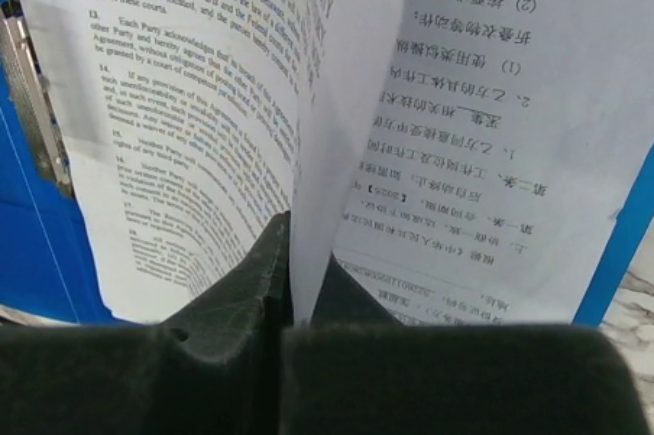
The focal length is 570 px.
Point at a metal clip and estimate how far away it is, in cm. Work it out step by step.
Position in the image: (3, 18)
Edge pixels: (1, 62), (33, 49)
Span in the image = √((33 − 1)² + (62 − 49)²) = 35 px
Real span ≈ 1.2 cm
Distance from the camera = focal length × real span ÷ span in the image = 570 × 1.2 ÷ 35 = 19.5 cm
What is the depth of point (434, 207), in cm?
20.2
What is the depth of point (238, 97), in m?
0.201
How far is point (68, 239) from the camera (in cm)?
29.2
